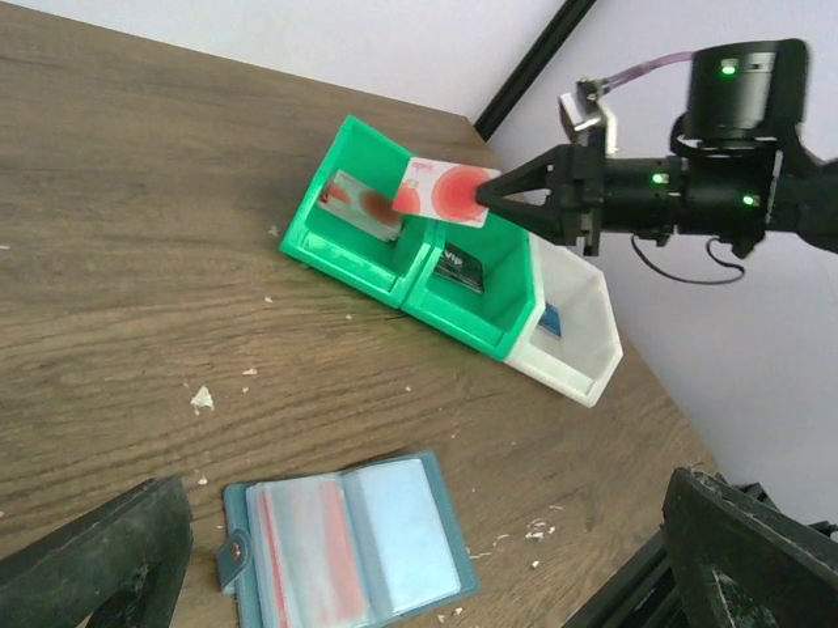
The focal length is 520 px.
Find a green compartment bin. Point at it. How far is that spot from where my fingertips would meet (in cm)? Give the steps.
Where the fingertips would meet: at (427, 505), depth ≈ 9.5 cm
Green compartment bin: at (504, 314), depth ≈ 53.5 cm
Forward = object depth − fingertip depth = 53.5 − 9.5 = 44.0 cm
Right of the fingertips ≈ 8.3 cm
Down from the fingertips ≈ -3.9 cm
Total distance = √(forward² + right² + down²) = √(44.0² + 8.3² + (-3.9)²) = 44.9 cm
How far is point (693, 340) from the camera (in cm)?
74.8
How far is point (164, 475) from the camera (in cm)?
31.1
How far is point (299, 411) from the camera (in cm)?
38.9
